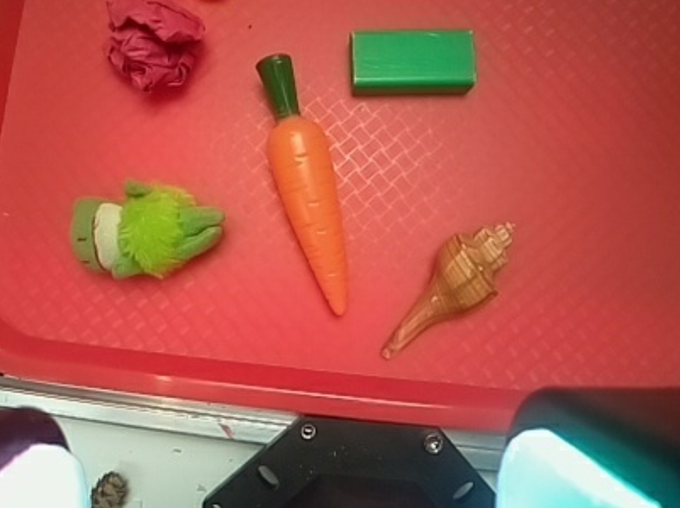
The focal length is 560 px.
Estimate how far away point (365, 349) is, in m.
0.29
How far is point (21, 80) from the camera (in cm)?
30.4
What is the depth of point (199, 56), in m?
0.30
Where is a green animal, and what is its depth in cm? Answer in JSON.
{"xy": [141, 232], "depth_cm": 26.3}
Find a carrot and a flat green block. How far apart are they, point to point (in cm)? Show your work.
Carrot: at (311, 190), depth: about 27.5 cm
Flat green block: at (414, 63), depth: about 28.7 cm
Gap across the image: about 8.6 cm
Depth gap = 28.7 - 27.5 = 1.2 cm
Straight-line distance = sqrt(gap across the image^2 + depth gap^2) = sqrt(8.6^2 + 1.2^2) = 8.7 cm
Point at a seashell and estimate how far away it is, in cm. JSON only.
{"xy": [455, 287], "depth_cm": 27.2}
